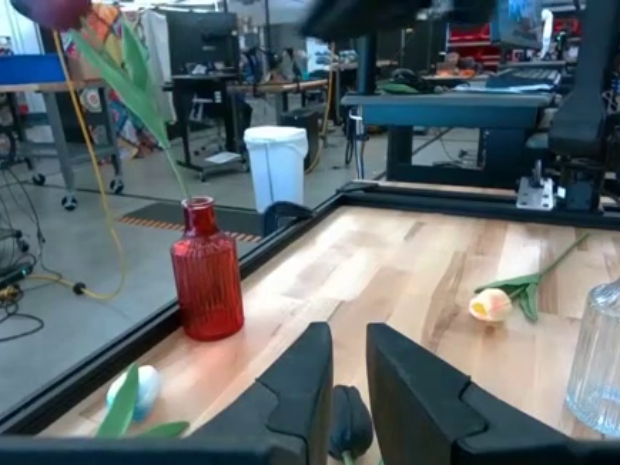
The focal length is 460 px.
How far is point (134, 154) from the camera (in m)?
5.130
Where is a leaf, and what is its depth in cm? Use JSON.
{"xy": [119, 418], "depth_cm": 30.3}
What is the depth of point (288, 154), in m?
3.079
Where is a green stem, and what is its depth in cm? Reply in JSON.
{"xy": [347, 455], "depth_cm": 28.5}
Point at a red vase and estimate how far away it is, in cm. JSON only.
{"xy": [204, 251], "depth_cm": 40.1}
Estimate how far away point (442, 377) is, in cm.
7.6
